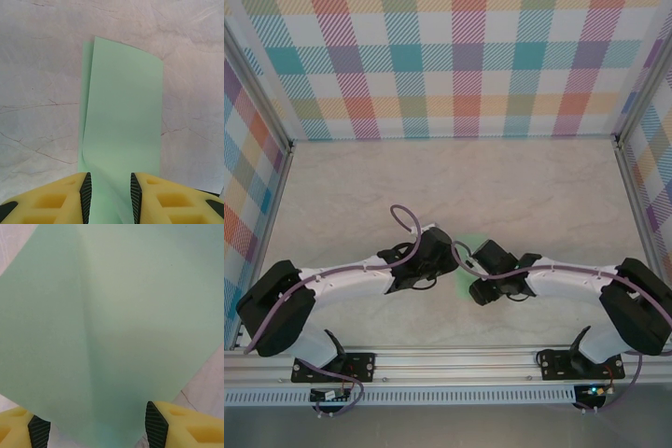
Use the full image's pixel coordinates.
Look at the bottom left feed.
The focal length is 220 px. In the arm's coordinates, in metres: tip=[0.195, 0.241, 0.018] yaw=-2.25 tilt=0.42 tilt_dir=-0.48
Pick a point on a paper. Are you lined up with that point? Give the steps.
Paper: at (135, 300)
Where the gripper would land: (98, 406)
Offset right in the image: about 0.017 m
Offset up in the image: about 0.047 m
Image right, in the arm's axes = (cos(yaw), sin(yaw)) = (cos(-2.25), sin(-2.25)) = (-0.628, -0.778)
Image up, in the arm's axes = (-sin(yaw), cos(yaw)) = (0.778, -0.628)
Move = offset right * image right + offset up * image up = 0.017 * (-0.628, -0.778) + 0.047 * (0.778, -0.628) = (0.026, -0.043) m
New position = tip + move = (0.195, 0.241) + (0.026, -0.043) = (0.221, 0.198) m
Distance to move = sqrt(0.026^2 + (-0.043)^2) = 0.050 m
Lined up (within 0.02 m)? 0.050 >= 0.02, so no
